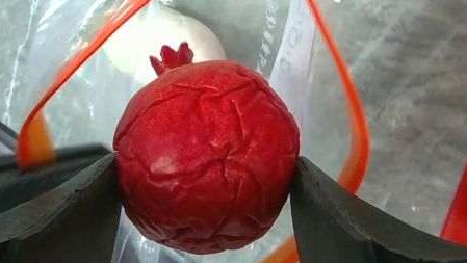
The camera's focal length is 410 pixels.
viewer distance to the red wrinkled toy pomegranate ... 5 inches.
